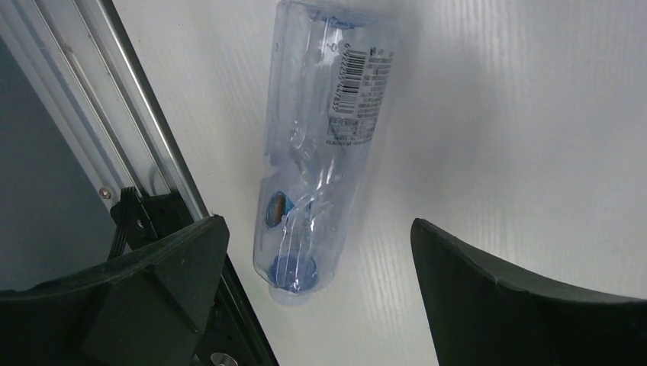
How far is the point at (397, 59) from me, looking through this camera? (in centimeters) 18
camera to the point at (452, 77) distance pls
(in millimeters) 173
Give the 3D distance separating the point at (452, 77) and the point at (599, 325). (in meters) 0.15
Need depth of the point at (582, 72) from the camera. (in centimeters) 16
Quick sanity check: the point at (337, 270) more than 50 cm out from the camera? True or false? false
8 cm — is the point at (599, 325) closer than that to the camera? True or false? true
